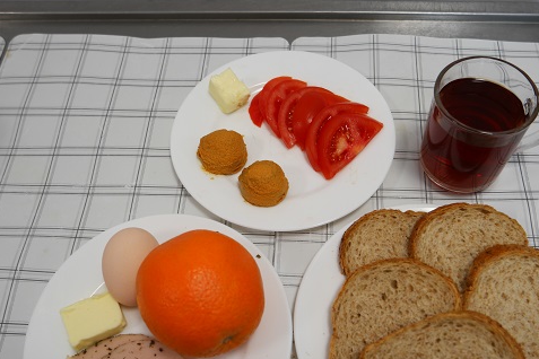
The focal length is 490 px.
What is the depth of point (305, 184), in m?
0.425
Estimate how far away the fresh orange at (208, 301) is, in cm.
33.1
